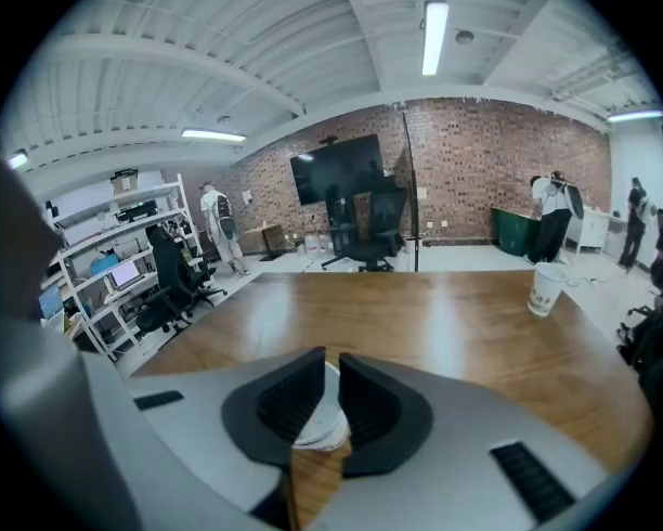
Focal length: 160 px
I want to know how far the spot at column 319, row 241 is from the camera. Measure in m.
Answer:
2.88
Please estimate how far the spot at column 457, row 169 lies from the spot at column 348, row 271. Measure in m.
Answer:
2.37
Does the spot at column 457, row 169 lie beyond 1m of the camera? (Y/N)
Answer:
Y
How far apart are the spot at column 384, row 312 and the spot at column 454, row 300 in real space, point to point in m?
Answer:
0.16
